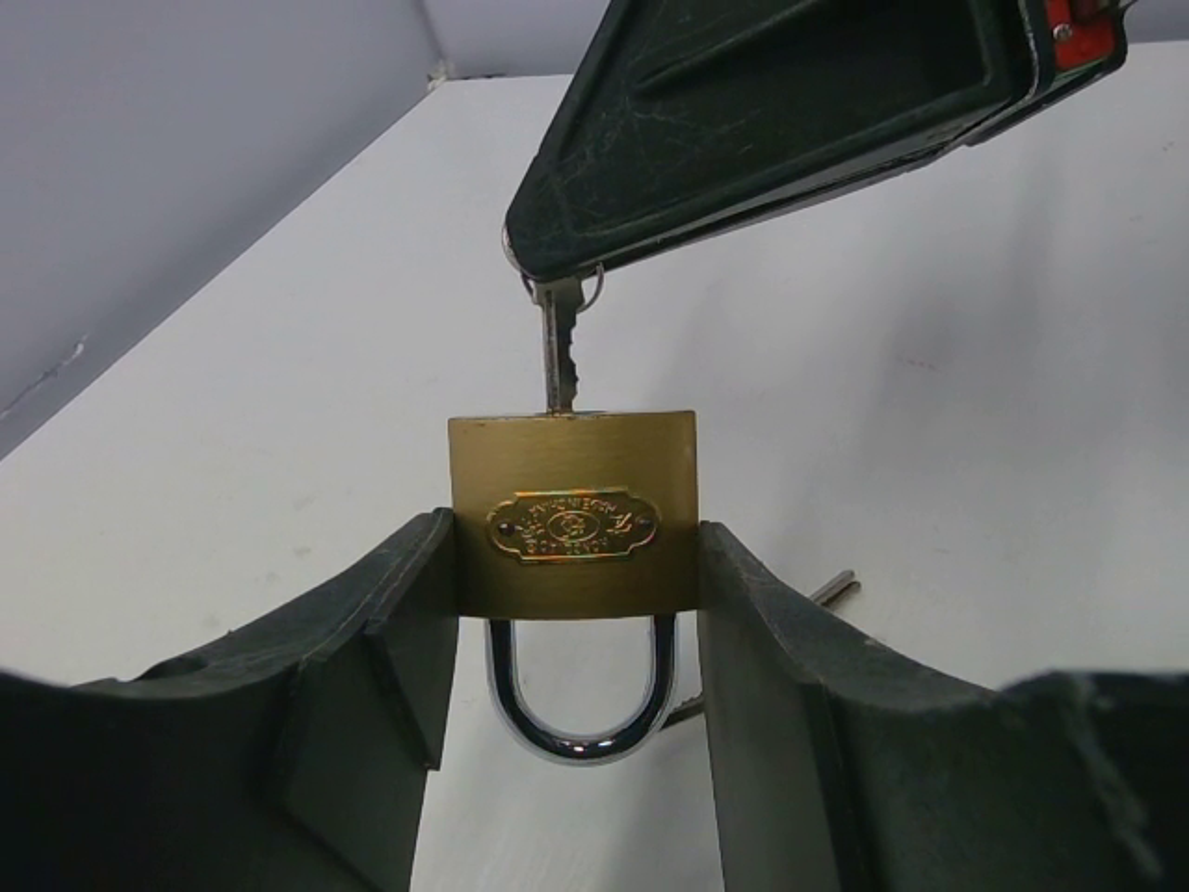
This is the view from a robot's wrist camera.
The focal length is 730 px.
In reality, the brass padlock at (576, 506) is five centimetres wide.
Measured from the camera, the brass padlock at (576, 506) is fourteen centimetres away.
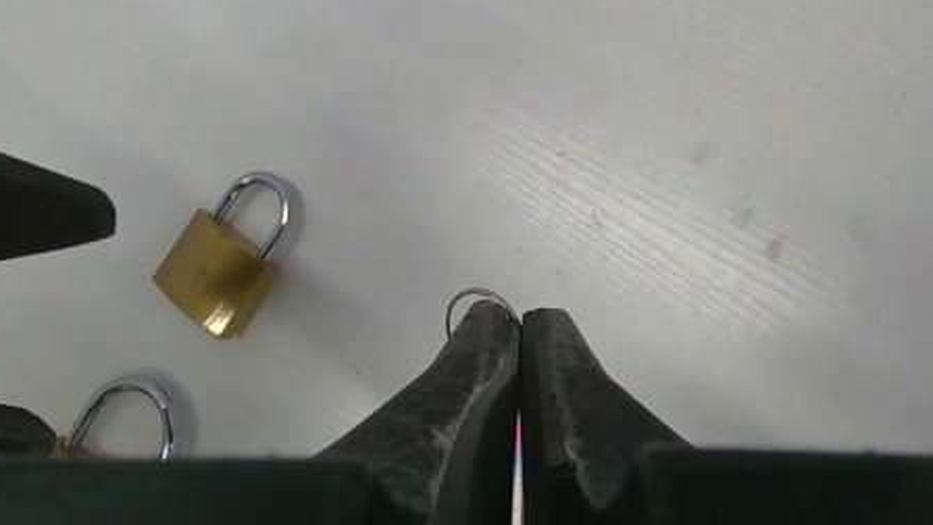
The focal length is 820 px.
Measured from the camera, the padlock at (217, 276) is thirty-six centimetres away.
